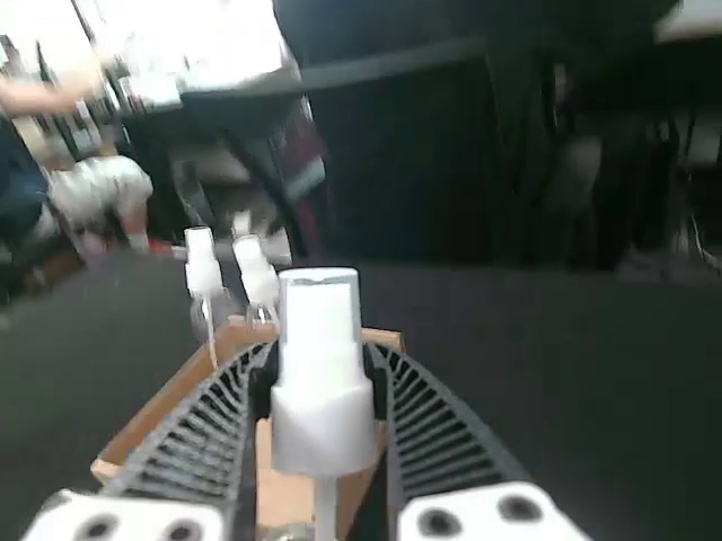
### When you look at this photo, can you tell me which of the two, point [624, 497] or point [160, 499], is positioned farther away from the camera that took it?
In this photo, of point [624, 497] and point [160, 499], the more distant one is point [624, 497].

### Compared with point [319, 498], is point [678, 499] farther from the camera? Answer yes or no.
yes

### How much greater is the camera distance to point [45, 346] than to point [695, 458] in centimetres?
Along the optical axis, point [45, 346] is offset behind point [695, 458] by 25.7 cm.

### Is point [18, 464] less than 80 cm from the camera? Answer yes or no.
yes

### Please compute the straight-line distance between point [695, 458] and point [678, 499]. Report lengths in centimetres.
The actual distance between point [695, 458] and point [678, 499] is close to 2.9 cm.

